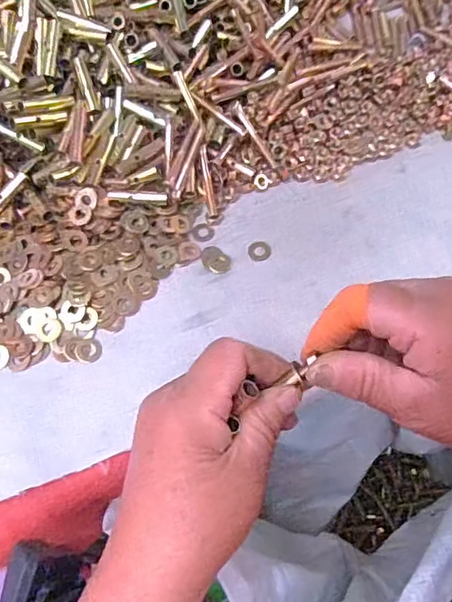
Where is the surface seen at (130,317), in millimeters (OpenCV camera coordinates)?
(-66, 11, 352)

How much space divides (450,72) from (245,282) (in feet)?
0.894

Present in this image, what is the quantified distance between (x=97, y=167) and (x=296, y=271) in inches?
6.40

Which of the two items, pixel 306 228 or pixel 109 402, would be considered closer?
pixel 109 402

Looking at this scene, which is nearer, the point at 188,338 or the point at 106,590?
the point at 106,590

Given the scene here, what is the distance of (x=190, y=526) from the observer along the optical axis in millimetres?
215

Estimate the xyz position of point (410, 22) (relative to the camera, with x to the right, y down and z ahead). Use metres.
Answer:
(0.174, -0.263, 0.489)

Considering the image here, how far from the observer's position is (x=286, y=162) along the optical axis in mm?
407

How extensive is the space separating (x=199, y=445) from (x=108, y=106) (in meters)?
0.285

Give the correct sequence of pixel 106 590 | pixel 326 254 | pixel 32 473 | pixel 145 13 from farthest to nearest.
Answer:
pixel 145 13 → pixel 326 254 → pixel 32 473 → pixel 106 590

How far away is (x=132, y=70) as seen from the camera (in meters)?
0.396

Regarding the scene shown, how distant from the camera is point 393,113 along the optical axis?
1.434 feet

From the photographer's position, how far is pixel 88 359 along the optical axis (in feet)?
1.105

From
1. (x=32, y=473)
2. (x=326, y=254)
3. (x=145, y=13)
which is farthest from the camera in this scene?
(x=145, y=13)

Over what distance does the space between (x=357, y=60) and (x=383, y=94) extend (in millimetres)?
41

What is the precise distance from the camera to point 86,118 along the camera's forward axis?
1.246 feet

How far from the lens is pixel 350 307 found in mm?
245

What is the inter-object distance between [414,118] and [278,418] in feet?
1.010

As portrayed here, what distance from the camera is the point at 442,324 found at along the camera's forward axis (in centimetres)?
22.1

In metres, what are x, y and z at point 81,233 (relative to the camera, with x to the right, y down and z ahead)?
(-0.106, -0.049, 0.371)

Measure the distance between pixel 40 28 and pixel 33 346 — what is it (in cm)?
23.8

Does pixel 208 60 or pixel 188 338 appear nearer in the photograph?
pixel 188 338

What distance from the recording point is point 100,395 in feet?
1.068
